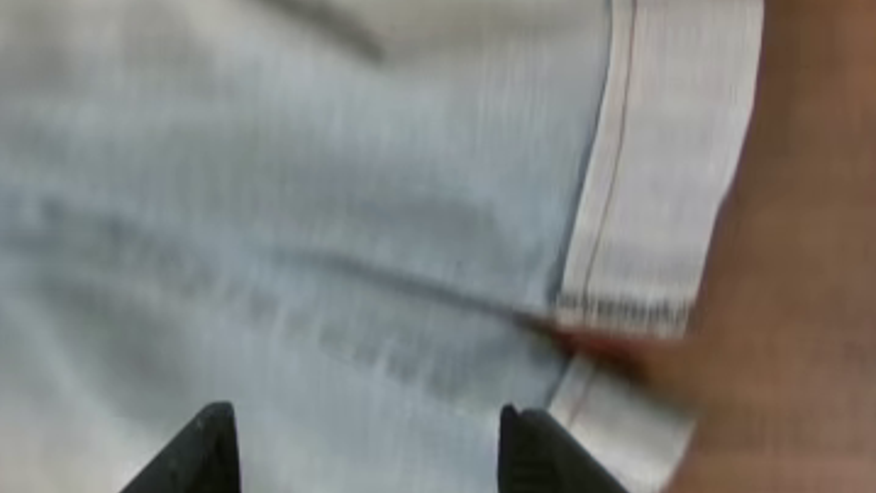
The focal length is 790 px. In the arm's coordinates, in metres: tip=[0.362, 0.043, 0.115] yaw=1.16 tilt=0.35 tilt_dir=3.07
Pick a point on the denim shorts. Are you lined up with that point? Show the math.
Denim shorts: pixel (186, 35)
Where the gripper would land: (445, 230)
Error right in the image ~ -0.075 m
Error up in the image ~ 0.055 m
Image right, in the arm's axes = (cos(yaw), sin(yaw)) = (cos(1.16), sin(1.16)) = (0.399, 0.917)
Image up, in the arm's axes = (-sin(yaw), cos(yaw)) = (-0.917, 0.399)
Move = error right * image right + error up * image up = -0.075 * (0.399, 0.917) + 0.055 * (-0.917, 0.399) = (-0.080, -0.047) m
New position = tip + move = (0.362, 0.043) + (-0.080, -0.047) = (0.282, -0.004) m
Distance to move = sqrt((-0.080)**2 + (-0.047)**2) = 0.093 m
Lined up (within 0.02 m)? 0.093 >= 0.02, so no
